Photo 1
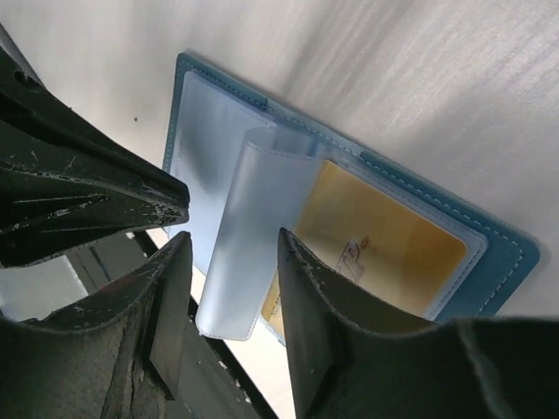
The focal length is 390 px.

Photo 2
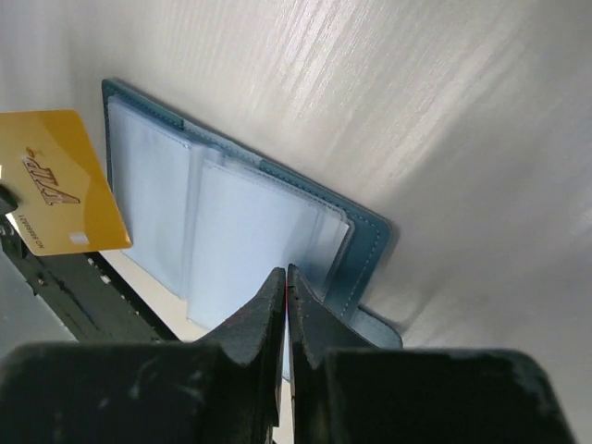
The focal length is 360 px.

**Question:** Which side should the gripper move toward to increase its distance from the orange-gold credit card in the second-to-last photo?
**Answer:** left

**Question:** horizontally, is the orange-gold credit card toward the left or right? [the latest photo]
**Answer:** left

